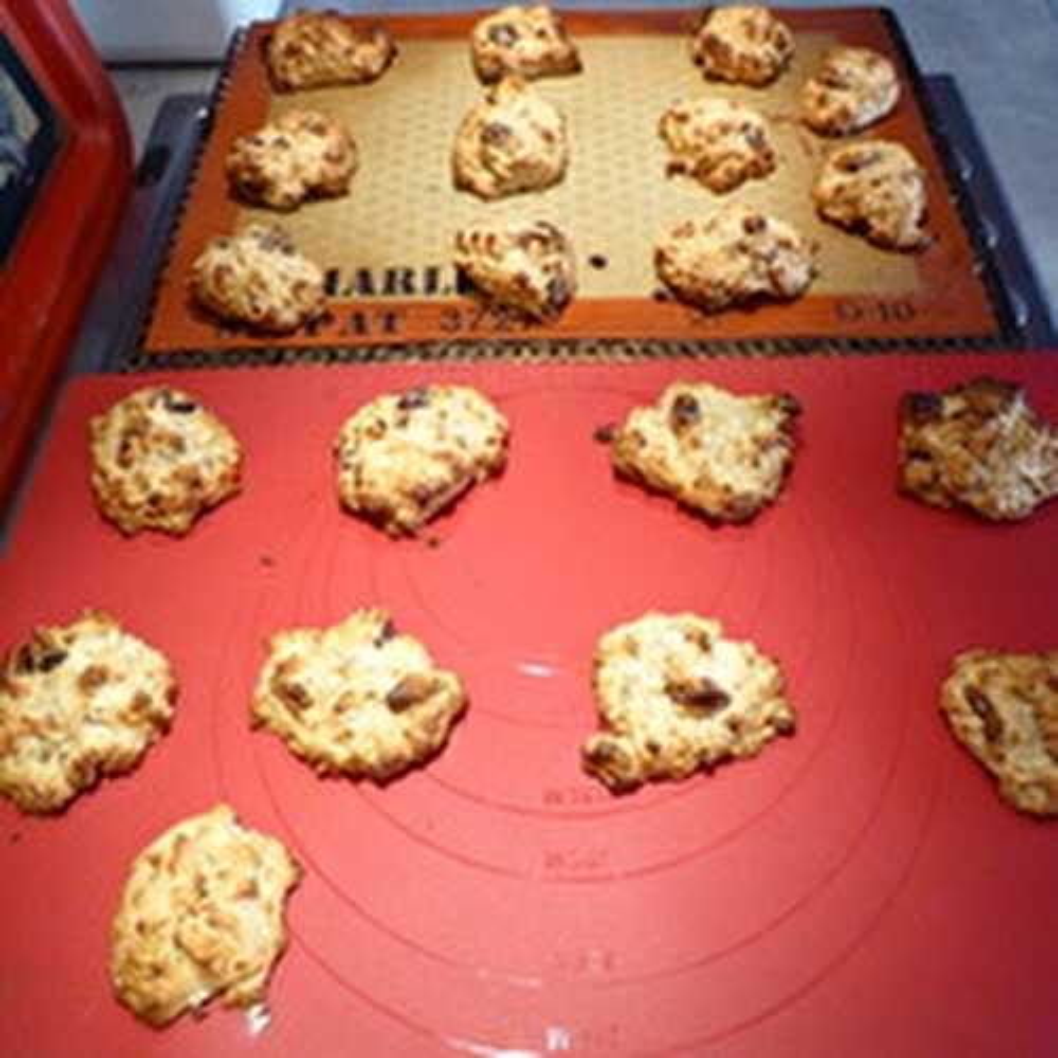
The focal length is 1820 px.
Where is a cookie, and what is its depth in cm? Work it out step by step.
Position in the image: (202, 919)
Opposite edges: (142, 1018), (254, 830)
Size in the image = √((254 − 142)² + (1018 − 830)²) = 219 px
Real size ≈ 7.8 cm
Depth = focal length × real size ÷ size in the image = 1820 × 7.8 ÷ 219 = 64.8 cm
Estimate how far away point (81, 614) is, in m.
0.728
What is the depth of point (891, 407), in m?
0.777
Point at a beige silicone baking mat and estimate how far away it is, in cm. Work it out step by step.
Position in the image: (585, 202)
Opposite edges: (197, 189), (946, 195)
Size in the image = √((946 − 197)² + (195 − 189)²) = 749 px
Real size ≈ 36.0 cm
Depth = focal length × real size ÷ size in the image = 1820 × 36.0 ÷ 749 = 87.5 cm
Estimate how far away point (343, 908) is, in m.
0.657
